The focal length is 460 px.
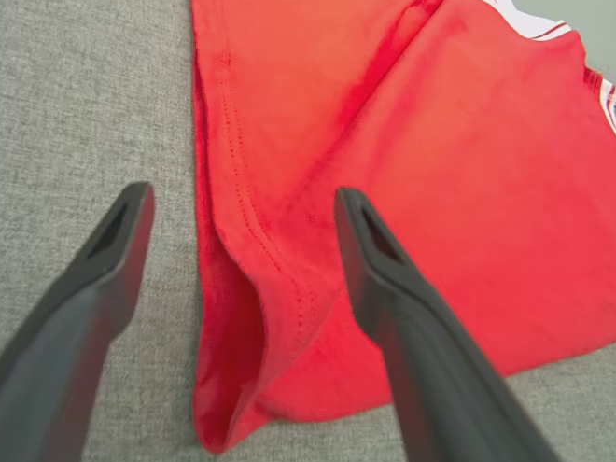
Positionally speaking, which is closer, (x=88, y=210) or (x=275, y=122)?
(x=88, y=210)

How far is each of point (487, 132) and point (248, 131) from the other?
0.162 m

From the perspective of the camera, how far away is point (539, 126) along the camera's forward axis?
1.037ft

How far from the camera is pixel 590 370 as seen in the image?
0.240 meters

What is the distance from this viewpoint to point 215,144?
16.1cm

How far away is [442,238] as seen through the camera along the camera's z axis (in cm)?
21.6

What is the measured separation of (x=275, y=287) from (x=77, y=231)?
6.2cm

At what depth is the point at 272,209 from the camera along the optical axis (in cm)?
16.8

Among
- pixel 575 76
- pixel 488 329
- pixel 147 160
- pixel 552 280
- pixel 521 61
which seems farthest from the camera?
pixel 575 76

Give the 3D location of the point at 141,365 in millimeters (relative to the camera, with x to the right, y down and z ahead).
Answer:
(-46, 38, 125)

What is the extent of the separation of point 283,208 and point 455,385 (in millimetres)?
107

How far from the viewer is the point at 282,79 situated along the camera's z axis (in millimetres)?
203

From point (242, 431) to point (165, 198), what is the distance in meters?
0.073

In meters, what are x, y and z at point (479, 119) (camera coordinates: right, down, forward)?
(0.098, -0.064, 0.279)

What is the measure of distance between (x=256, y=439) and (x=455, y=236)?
0.129m

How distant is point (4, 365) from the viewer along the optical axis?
6.1 cm

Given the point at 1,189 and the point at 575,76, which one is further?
the point at 575,76

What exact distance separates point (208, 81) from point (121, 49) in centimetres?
3.5

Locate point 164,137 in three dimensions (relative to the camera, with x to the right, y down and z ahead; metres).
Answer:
(-0.051, -0.033, 0.156)

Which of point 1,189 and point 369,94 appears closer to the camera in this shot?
point 1,189

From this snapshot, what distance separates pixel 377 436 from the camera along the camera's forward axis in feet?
0.532

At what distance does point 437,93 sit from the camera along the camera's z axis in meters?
0.265

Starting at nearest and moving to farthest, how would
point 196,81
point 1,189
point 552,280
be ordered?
point 1,189, point 196,81, point 552,280
